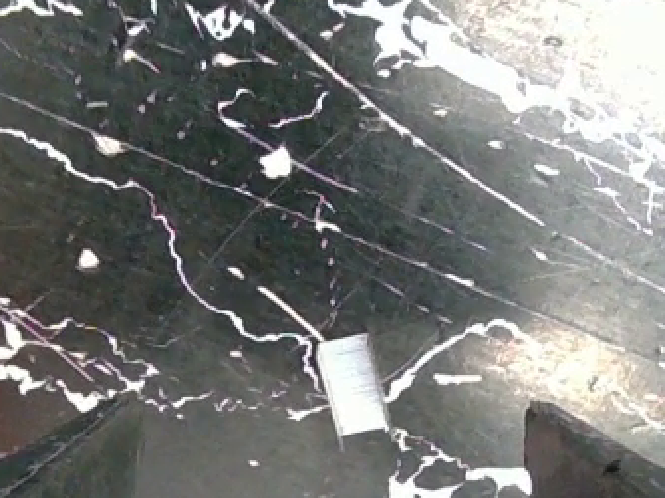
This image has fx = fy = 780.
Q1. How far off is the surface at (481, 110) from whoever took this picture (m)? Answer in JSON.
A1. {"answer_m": 0.162}

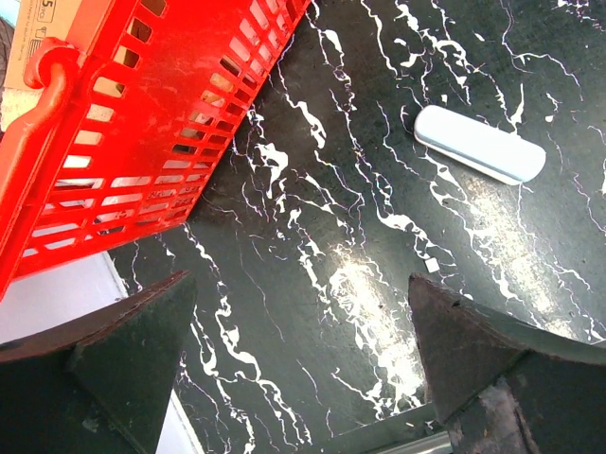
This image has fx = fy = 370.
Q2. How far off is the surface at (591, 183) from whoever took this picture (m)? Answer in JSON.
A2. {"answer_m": 0.317}

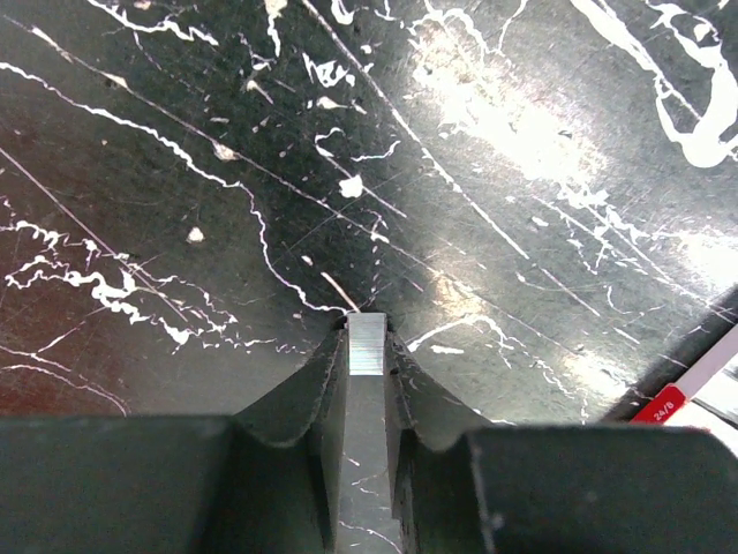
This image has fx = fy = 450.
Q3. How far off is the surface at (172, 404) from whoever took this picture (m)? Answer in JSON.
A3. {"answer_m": 0.162}

